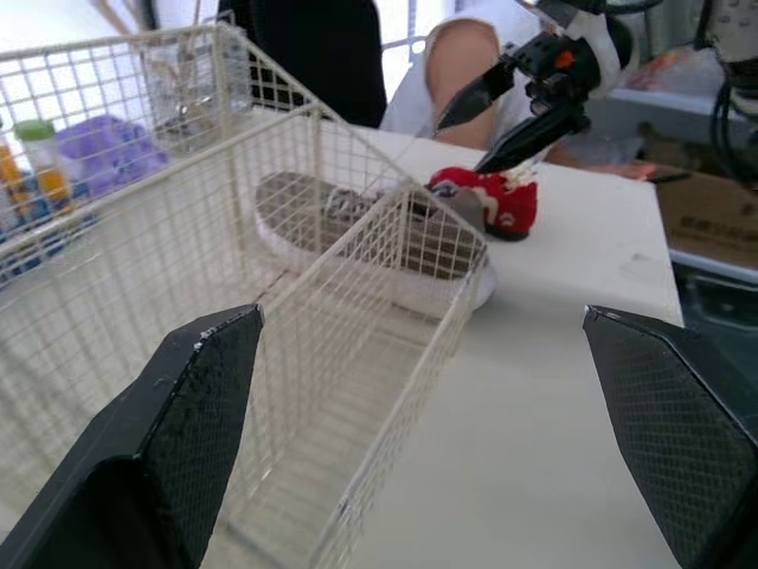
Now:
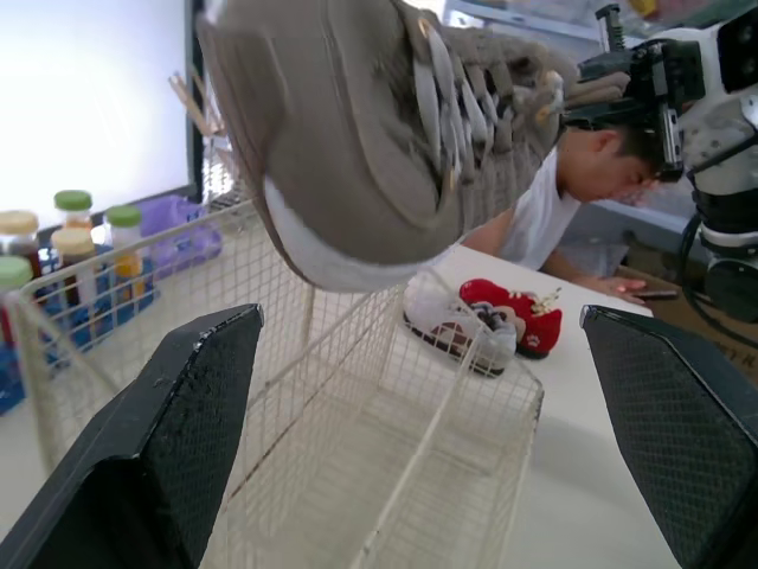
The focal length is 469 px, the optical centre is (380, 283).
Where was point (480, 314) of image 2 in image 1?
[441, 195]
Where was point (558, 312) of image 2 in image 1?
[533, 184]
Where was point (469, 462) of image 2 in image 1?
[424, 342]
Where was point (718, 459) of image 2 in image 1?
on the gripper
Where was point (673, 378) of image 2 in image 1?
on the gripper
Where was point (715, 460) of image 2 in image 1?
on the gripper
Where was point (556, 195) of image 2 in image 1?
hidden
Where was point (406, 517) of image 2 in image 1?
[347, 398]
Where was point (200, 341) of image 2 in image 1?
on the gripper
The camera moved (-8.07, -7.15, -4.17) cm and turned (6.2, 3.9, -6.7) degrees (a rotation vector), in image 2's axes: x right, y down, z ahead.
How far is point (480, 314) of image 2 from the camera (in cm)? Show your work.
Same point in image 1: (441, 195)
Lens distortion: small
Without the rotation = (441, 195) rotated by (-6.2, -3.9, 6.7) degrees = (415, 253)
Shift in x = 415 − 480 = -65 px
Pixels from centre = 415 − 380 = 35 px
Depth = (focal length × move right − pixels from centre × move ahead) / shift = (469 × (-8.07) − 35 × (-4.17)) / (-65) = (-3784.83 − (-145.95)) / (-65) = -3638.88 / (-65) = 56.0 cm
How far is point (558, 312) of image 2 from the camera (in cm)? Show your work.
Same point in image 1: (533, 184)
Lens distortion: small
Without the rotation = (533, 184) rotated by (-6.2, -3.9, 6.7) degrees = (504, 253)
Shift in y = 253 − 312 = -59 px
Pixels from centre = 253 − 283 = -30 px
Depth = (focal length × move down − pixels from centre × move ahead) / shift = (469 × (-7.15) − (-30) × (-4.17)) / (-59) = (-3353.35 − 125.1) / (-59) = -3478.45 / (-59) = 59.0 cm
